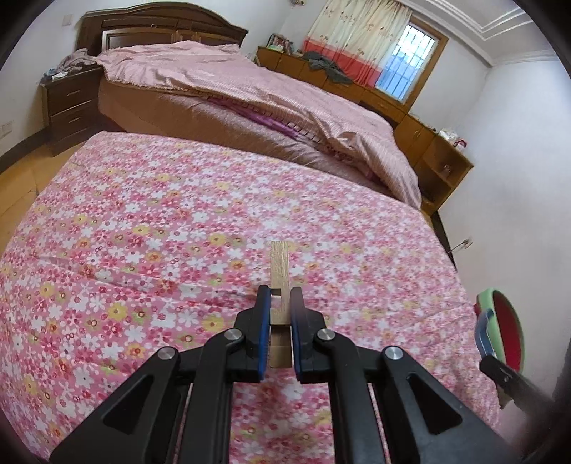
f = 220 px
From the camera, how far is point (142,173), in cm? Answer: Estimated at 17.8 centimetres.
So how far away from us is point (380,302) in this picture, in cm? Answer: 17.6 centimetres, roughly.
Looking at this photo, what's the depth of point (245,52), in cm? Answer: About 216.3 centimetres.
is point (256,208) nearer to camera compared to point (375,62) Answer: Yep.
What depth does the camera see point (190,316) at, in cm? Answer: Close to 11.5 centimetres.
